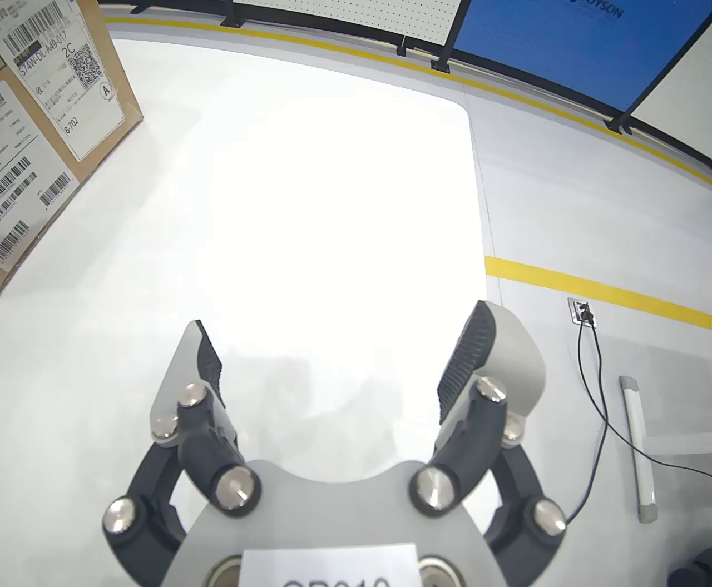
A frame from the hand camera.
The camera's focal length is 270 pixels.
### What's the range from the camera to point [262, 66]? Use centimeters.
35.5

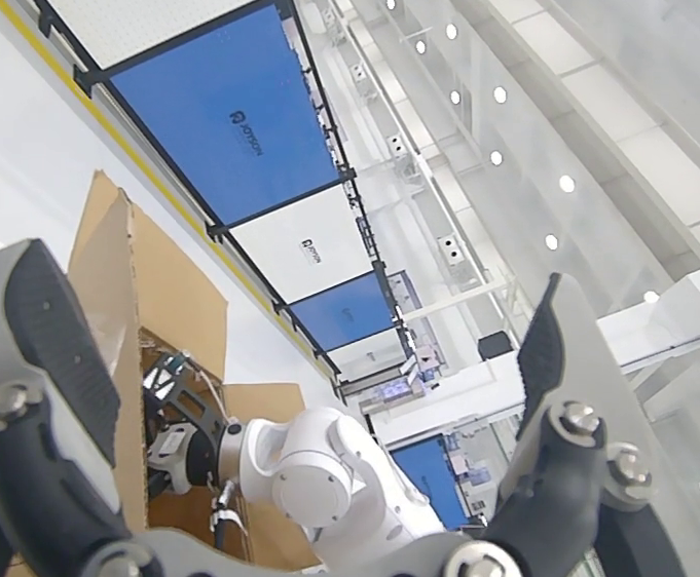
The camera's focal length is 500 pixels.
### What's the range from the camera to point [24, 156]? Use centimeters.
166.4

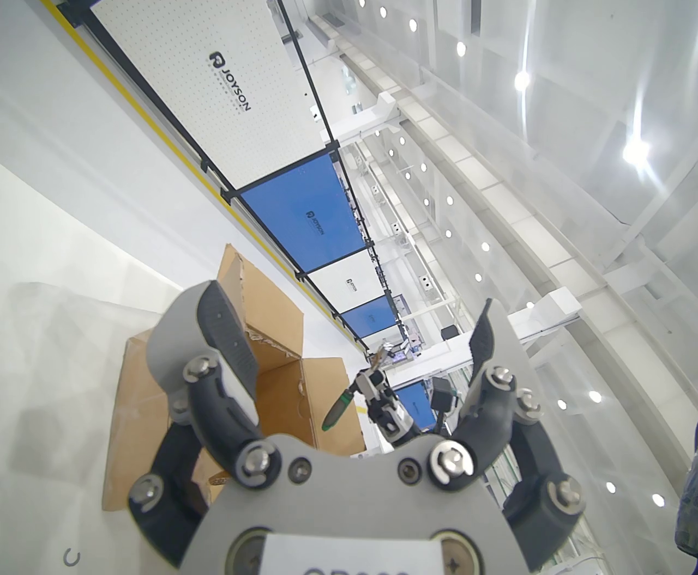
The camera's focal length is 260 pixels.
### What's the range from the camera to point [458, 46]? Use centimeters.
542.2

